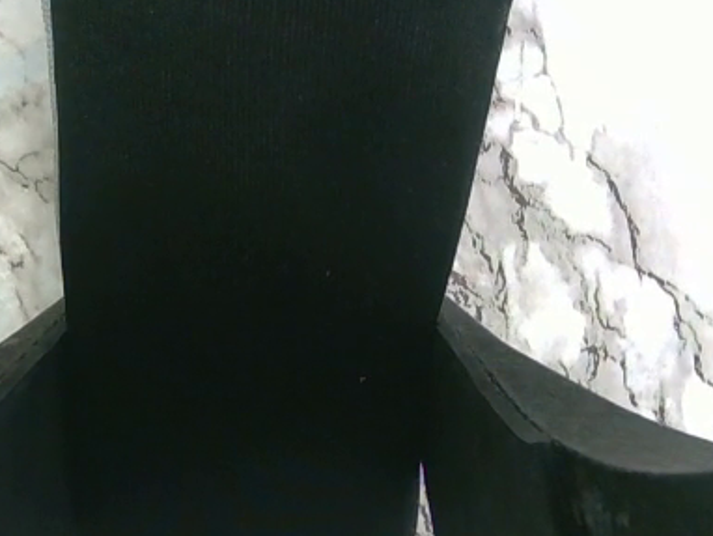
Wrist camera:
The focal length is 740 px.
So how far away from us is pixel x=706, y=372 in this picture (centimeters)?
21.2 centimeters from the camera.
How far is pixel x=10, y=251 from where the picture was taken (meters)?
The camera is 0.153 meters from pixel x=10, y=251.
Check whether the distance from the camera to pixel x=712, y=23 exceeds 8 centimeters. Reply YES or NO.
YES
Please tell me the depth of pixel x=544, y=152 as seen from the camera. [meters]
The depth is 0.176 meters.
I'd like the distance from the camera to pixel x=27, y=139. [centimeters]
14.6 centimeters or so.
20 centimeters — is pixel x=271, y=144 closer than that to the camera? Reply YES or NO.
YES
